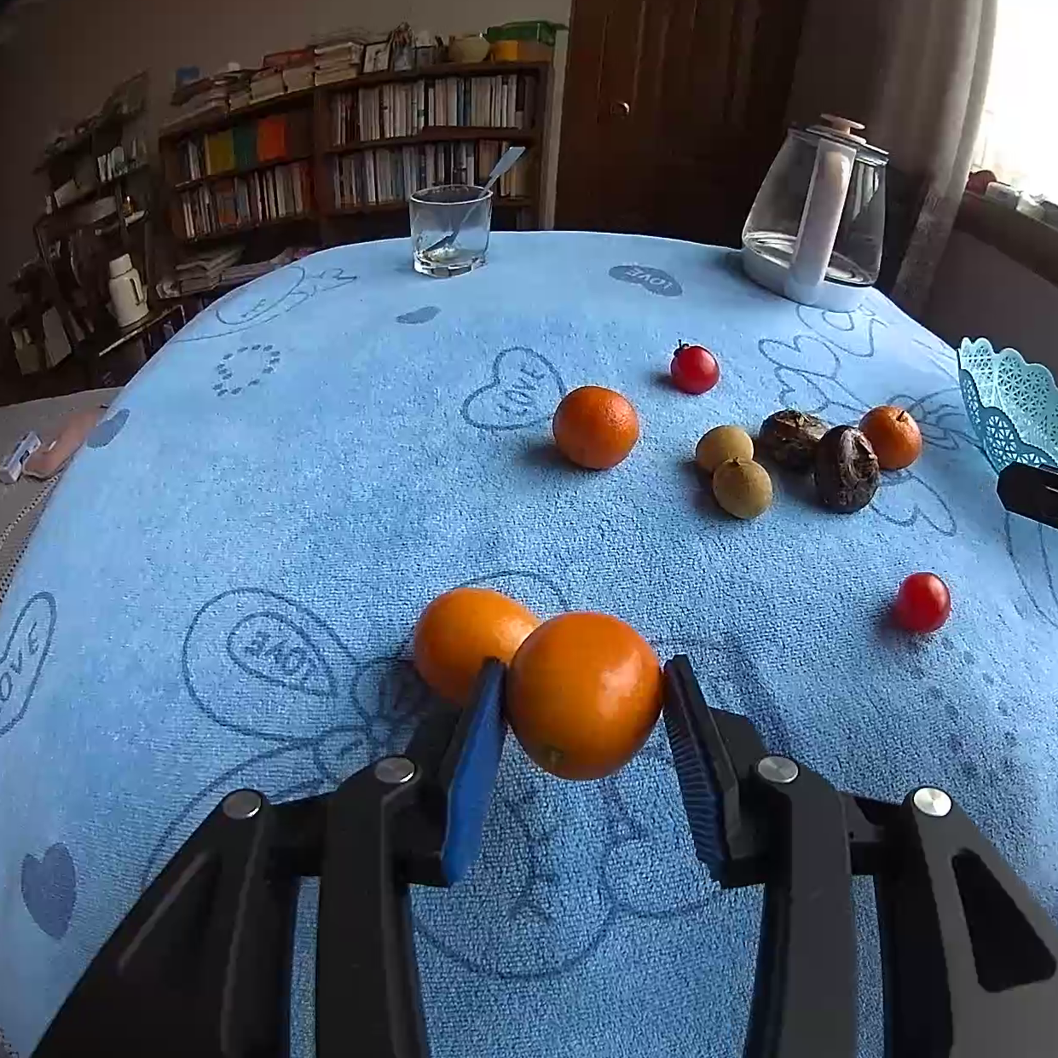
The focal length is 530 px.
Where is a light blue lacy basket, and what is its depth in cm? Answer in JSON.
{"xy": [1024, 418], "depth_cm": 33.5}
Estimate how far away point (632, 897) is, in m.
0.118
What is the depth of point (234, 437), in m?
0.233
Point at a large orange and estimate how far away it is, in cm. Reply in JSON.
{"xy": [583, 683], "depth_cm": 10.4}
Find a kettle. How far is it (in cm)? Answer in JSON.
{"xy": [815, 222], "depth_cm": 35.7}
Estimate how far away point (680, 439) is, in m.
0.269
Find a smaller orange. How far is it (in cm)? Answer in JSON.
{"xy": [592, 421], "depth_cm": 22.5}
